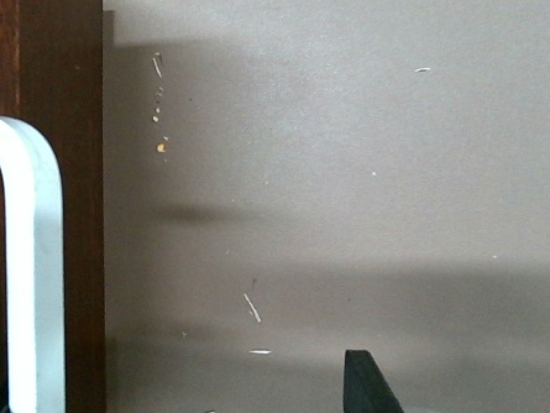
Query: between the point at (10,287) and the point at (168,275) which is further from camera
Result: the point at (168,275)
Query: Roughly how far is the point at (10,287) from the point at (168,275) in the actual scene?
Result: 15.9 cm
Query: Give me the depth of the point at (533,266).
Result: 23.6 cm
